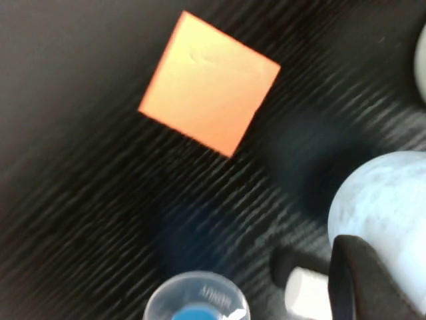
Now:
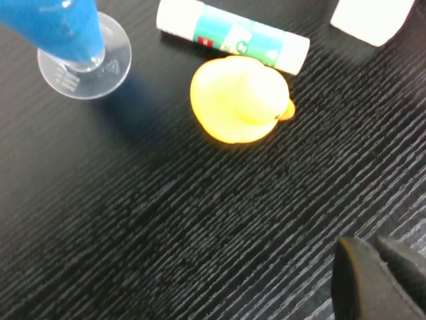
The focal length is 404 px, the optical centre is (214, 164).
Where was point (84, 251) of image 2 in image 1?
out of view
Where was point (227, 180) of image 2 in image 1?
out of view
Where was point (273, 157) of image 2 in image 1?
out of view
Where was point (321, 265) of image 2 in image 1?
out of view
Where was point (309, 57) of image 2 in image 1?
out of view
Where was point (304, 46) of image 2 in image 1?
out of view
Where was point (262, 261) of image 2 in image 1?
out of view
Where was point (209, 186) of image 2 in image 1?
out of view
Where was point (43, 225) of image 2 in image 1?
out of view
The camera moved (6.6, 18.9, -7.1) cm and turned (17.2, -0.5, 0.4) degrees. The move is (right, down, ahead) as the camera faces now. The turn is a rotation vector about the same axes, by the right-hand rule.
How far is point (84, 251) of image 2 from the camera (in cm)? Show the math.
Same point in image 1: out of view, so can't triangulate
Depth by eye: about 21.4 cm
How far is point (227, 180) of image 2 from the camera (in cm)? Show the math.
Same point in image 1: out of view, so can't triangulate
Depth by eye: about 22.4 cm
